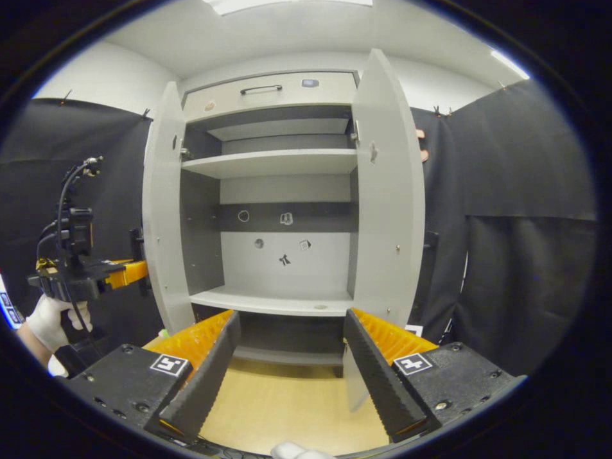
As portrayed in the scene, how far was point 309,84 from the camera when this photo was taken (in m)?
0.420

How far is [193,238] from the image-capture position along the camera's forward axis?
57.3 cm

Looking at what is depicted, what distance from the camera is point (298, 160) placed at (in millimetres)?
517

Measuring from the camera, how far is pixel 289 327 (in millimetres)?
753

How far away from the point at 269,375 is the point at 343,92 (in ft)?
3.480

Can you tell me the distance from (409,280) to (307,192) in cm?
60.0

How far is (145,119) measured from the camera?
78.6 centimetres

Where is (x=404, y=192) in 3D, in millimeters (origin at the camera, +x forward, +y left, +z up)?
(216, -114, 49)

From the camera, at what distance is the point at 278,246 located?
786mm

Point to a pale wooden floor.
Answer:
(287,409)

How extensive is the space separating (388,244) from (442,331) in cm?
122.0

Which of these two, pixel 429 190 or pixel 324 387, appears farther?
pixel 429 190

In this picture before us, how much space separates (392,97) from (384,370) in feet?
0.965

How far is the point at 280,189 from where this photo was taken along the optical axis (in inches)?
29.78

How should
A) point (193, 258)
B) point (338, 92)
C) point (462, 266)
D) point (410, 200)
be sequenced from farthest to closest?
point (462, 266), point (193, 258), point (338, 92), point (410, 200)

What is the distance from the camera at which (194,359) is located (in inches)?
2.77

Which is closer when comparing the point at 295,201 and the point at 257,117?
the point at 257,117

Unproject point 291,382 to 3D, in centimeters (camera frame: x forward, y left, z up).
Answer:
(54.2, 3.4, -62.2)

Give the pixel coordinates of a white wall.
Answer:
[95, 77]
